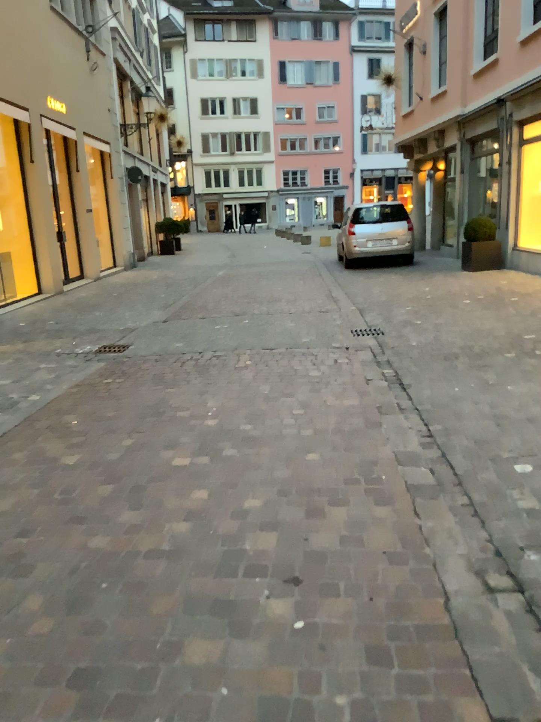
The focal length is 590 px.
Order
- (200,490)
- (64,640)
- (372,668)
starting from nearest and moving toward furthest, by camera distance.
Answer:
1. (372,668)
2. (64,640)
3. (200,490)

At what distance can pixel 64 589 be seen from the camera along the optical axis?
7.15 ft

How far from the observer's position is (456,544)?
7.78 feet

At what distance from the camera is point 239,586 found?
215 centimetres

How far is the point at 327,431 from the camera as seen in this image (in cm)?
368

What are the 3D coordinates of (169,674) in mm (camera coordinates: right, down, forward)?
(-294, 941, 1741)

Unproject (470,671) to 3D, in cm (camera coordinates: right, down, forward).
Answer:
(58, 92, 172)

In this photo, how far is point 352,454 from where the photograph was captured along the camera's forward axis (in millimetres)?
3312

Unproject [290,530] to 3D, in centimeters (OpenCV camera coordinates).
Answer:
(9, 75, 253)

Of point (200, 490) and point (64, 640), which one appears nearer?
point (64, 640)

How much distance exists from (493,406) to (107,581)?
278 centimetres

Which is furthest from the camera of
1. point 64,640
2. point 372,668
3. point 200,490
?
point 200,490

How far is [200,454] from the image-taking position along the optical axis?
134 inches

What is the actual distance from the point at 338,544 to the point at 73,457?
1797mm

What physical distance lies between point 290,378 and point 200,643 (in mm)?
3124

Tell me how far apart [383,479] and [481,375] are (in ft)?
6.84

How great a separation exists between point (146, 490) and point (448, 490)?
1473 millimetres

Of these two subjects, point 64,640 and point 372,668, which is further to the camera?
point 64,640

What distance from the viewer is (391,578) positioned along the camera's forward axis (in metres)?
2.16

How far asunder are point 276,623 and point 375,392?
8.77 feet

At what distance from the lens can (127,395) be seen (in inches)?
183

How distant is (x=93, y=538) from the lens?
8.28 feet
